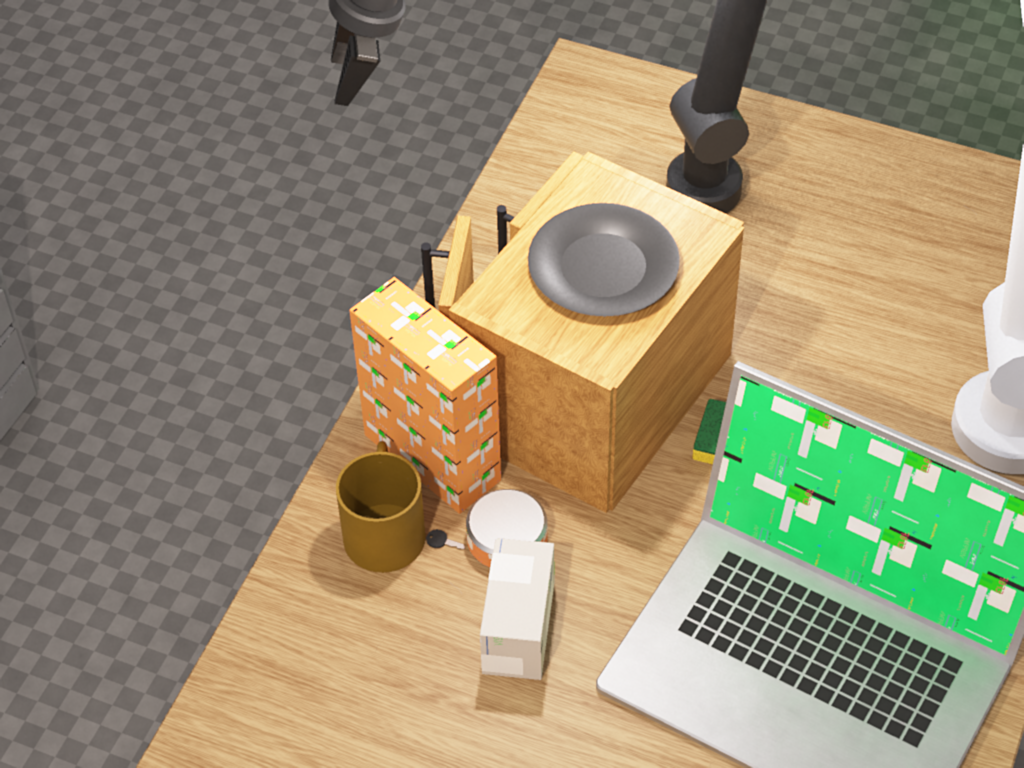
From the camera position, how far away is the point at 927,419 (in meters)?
2.286

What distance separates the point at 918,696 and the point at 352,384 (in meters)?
1.565

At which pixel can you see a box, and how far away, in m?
(428, 393), 2.096 m

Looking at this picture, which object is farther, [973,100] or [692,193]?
[973,100]

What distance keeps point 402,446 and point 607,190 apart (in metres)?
0.349

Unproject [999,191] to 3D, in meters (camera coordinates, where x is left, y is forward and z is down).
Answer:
(-0.582, 2.495, -0.230)

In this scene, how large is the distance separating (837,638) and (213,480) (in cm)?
146.8

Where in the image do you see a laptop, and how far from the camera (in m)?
(831, 595), 2.134 m

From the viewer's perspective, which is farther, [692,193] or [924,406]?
[692,193]

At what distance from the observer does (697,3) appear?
13.137ft

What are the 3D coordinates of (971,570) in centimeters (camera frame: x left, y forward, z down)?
(-44.9, 204.0, 18.2)

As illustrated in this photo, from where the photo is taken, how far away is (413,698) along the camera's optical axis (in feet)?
6.830

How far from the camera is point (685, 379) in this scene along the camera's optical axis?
2.238 meters

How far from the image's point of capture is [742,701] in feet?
6.757

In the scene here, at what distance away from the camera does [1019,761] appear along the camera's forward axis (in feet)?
9.817

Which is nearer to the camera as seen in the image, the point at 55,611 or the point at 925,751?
the point at 925,751

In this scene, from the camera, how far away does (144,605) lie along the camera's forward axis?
3.183 metres

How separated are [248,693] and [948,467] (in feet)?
2.375

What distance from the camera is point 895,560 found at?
6.838 feet
